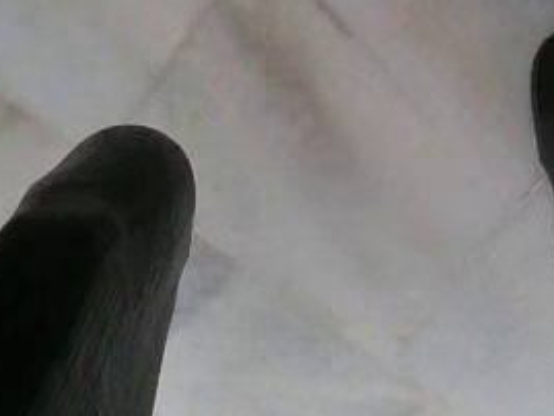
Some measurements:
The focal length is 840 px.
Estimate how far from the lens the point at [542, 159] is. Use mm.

approximately 576 mm

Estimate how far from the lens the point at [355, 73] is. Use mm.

approximately 598 mm

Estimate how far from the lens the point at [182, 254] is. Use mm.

approximately 101 mm

